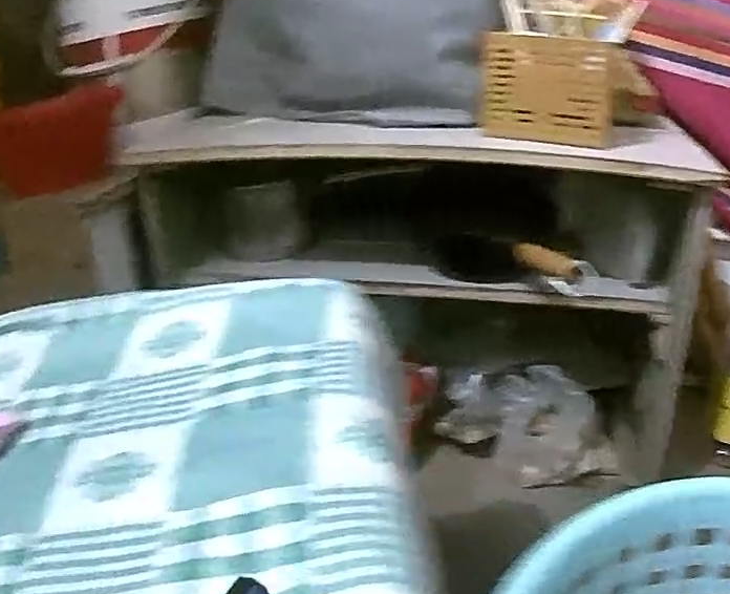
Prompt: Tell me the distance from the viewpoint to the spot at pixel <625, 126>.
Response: 861 mm.

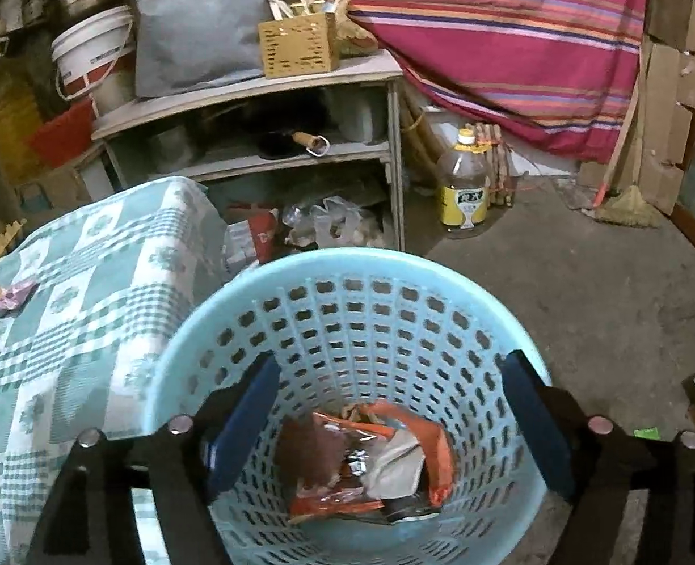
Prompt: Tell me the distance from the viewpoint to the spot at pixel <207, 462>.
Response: 72 mm.

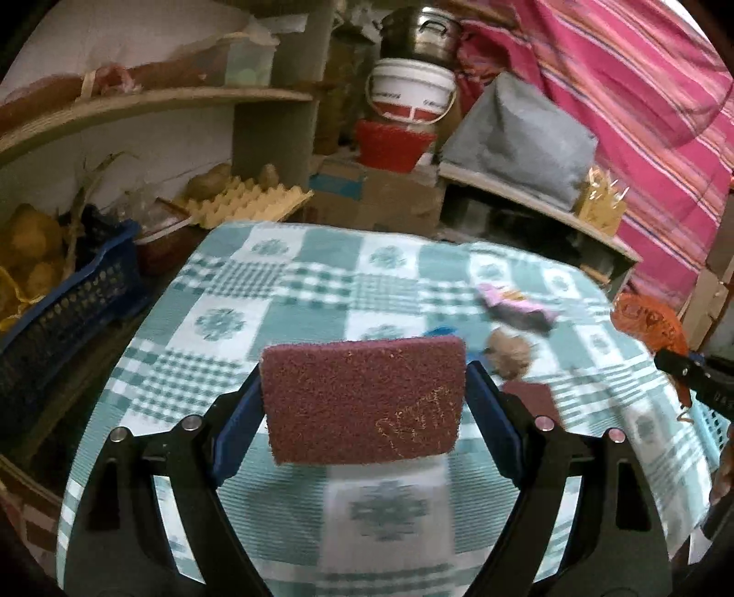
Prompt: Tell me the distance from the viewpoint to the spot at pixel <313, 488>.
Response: 144 mm.

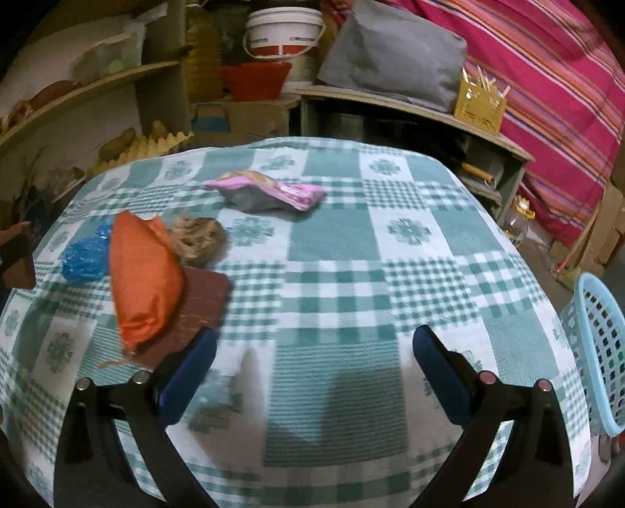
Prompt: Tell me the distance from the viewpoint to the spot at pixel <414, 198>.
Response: 282 mm.

